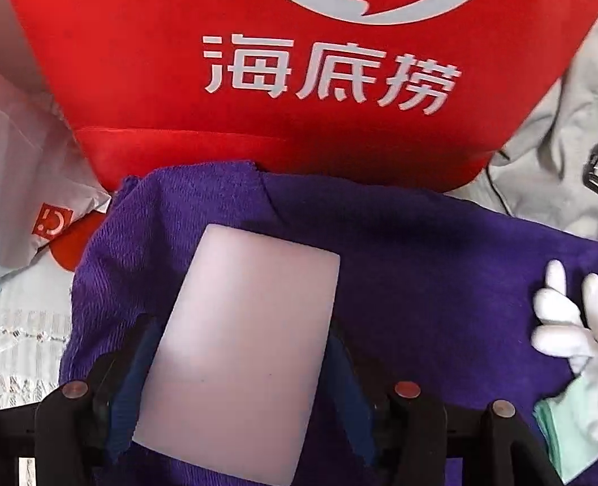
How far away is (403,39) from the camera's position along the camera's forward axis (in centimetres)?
10.0

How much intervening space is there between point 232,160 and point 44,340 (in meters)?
0.129

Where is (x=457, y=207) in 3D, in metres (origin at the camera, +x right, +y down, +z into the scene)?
(0.087, -0.018, 0.174)

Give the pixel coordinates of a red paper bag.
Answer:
(301, 10)

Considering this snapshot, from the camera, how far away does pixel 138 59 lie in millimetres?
98

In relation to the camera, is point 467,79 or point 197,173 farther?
point 197,173

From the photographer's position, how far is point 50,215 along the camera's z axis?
150 mm

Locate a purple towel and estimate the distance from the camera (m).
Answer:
(414, 270), 0.183 m

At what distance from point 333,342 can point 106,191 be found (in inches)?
5.79

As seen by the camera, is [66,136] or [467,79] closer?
[467,79]

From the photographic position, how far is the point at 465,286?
188mm

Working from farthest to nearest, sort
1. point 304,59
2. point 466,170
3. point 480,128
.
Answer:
point 466,170 > point 480,128 > point 304,59

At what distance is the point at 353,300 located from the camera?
170 millimetres

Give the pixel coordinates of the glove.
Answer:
(584, 349)

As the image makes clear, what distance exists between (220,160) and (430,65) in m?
0.099

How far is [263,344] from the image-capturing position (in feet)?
0.344

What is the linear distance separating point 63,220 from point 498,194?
0.291 m

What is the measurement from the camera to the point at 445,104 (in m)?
0.129

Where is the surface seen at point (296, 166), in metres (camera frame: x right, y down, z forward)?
(-0.001, -0.036, 0.163)

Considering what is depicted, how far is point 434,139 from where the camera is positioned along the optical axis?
0.151m
